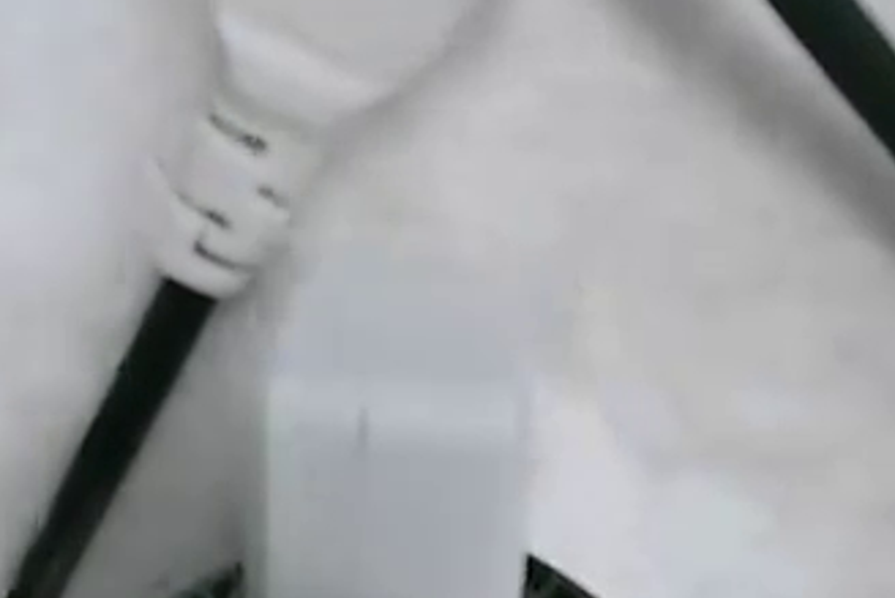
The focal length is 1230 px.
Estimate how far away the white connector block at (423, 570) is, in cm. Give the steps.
Physical size: about 2.1 cm
Endpoints: (249, 557), (522, 578)
Size in the image = sqrt((522 - 249)^2 + (578 - 557)^2) = 274 px
Distance = focal length * physical size / size in the image = 1230 * 2.1 / 274 = 9.4 cm
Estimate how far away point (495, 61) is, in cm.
10.0
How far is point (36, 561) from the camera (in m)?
0.115
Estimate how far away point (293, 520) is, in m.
0.094
